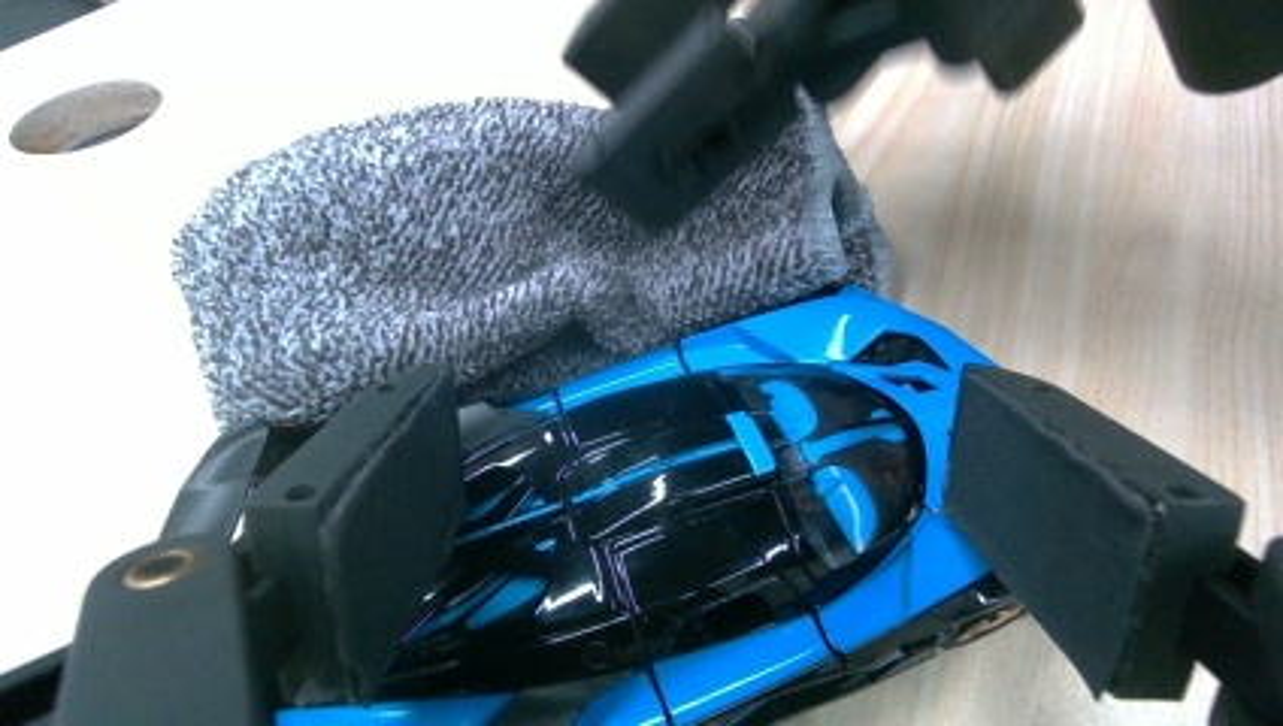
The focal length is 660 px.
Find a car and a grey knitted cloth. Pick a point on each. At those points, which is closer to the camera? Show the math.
Car: pixel (715, 564), depth ≈ 9.4 cm
Grey knitted cloth: pixel (403, 246), depth ≈ 12.3 cm
Depths: 9.4 < 12.3
Closer to the camera: car
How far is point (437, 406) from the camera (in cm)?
8.5
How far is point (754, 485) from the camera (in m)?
0.101
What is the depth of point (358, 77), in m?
0.245
